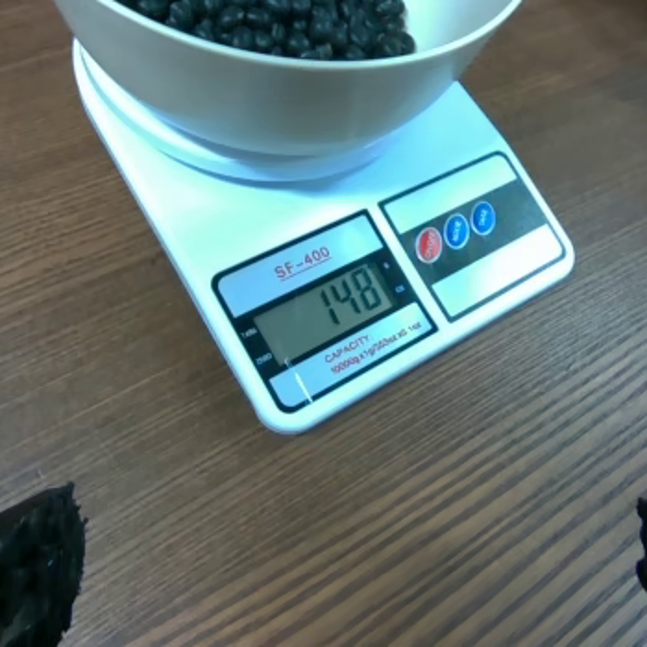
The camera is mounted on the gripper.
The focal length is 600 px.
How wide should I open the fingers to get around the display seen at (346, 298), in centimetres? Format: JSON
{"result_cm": 2.0}
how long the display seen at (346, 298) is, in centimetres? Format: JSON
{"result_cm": 5.0}
